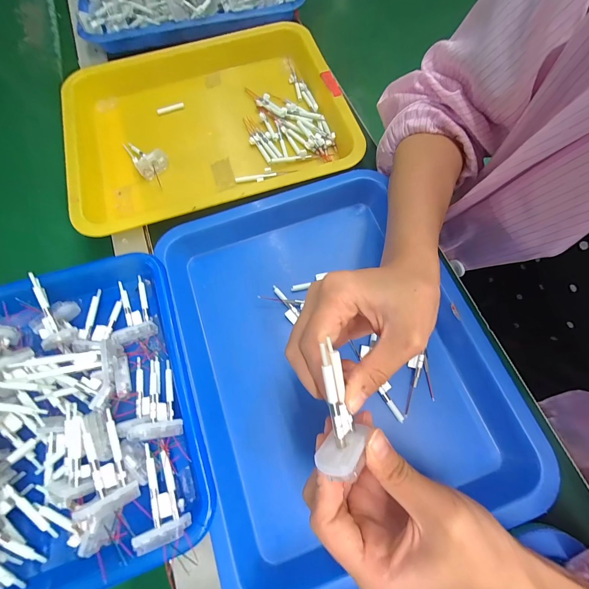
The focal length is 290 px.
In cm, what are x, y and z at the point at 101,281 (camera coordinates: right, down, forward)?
(-19.1, -1.3, 28.3)

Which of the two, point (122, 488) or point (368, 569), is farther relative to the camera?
point (122, 488)

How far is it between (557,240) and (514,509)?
7.71 inches

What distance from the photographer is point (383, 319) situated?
16.8cm

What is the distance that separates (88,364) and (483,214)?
0.353 metres

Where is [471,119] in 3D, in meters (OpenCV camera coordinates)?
(0.148, -0.147, 0.240)

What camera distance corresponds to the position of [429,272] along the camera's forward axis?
0.606 ft

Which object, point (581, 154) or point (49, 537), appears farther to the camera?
point (49, 537)

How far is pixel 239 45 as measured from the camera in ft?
1.294

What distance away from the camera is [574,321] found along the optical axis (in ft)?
0.708

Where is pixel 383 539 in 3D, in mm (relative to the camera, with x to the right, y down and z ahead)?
(46, 127, 150)

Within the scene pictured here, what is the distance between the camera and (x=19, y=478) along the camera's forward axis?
224mm

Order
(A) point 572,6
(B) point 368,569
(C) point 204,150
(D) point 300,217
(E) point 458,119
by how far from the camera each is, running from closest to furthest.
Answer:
1. (B) point 368,569
2. (A) point 572,6
3. (E) point 458,119
4. (D) point 300,217
5. (C) point 204,150

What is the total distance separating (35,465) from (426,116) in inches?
17.38

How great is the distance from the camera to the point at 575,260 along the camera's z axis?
0.655 ft

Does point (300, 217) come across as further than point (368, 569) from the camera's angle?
Yes

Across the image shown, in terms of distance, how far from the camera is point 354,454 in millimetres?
147

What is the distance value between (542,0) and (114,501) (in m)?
0.419

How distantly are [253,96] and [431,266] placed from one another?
0.351 metres

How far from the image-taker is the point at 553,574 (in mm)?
155

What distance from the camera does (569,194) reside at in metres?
0.182

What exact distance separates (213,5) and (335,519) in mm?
600

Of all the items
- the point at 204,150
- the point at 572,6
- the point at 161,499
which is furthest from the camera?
the point at 204,150
